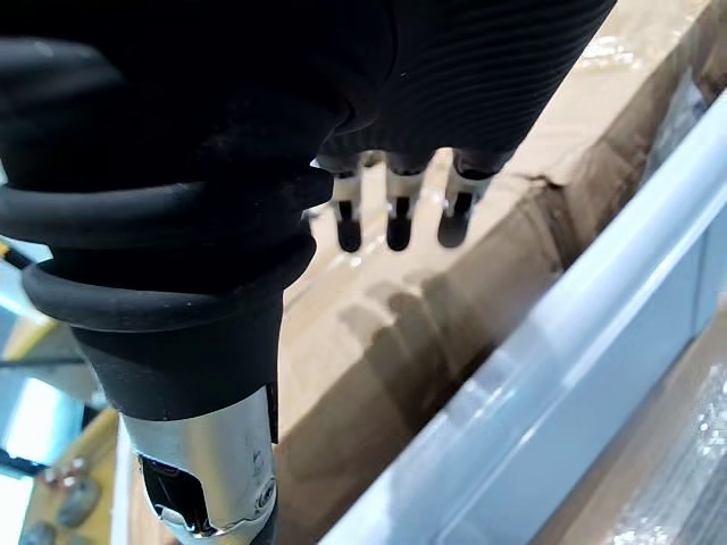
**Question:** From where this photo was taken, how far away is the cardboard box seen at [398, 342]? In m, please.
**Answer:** 0.208

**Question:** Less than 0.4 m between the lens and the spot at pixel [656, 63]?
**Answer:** Yes.

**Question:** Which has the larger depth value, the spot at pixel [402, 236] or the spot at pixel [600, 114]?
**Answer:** spot at pixel [600, 114]

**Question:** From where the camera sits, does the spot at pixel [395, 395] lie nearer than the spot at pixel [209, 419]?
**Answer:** No.

